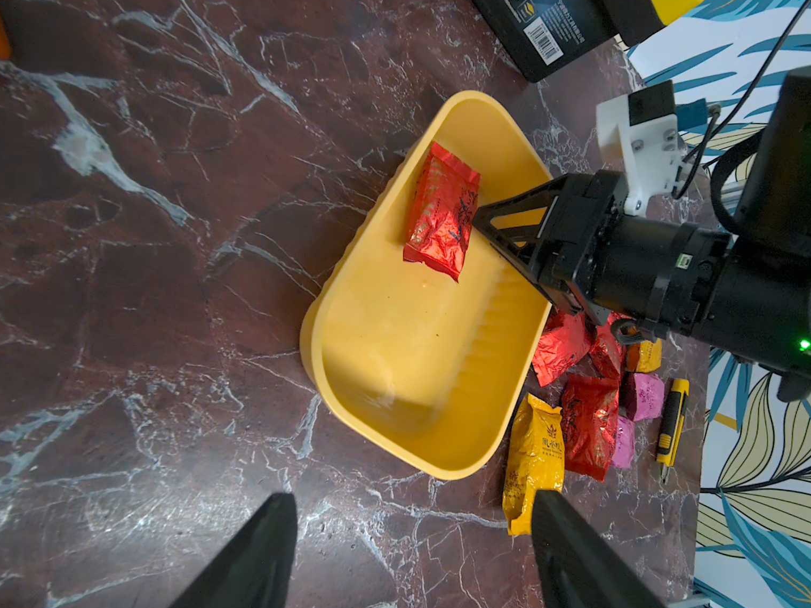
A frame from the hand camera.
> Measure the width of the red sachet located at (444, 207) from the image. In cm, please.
Probably around 5.0 cm.
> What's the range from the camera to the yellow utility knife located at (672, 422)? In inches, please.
21.2 in, roughly.
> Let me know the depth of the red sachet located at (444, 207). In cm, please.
It's about 27.8 cm away.
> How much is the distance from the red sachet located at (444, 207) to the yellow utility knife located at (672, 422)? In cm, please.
The distance is about 51.0 cm.
